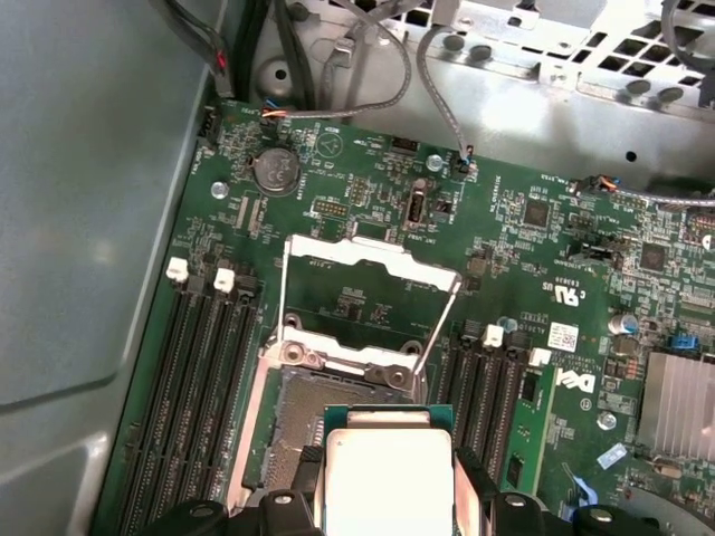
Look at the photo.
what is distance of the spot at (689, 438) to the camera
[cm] 18.6 centimetres
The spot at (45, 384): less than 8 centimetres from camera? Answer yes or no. No
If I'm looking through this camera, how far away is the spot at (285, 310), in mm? 199 millimetres
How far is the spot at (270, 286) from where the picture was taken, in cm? 20.0 centimetres
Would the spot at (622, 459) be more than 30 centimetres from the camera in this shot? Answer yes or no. No
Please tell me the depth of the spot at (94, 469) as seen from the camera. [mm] 187 millimetres
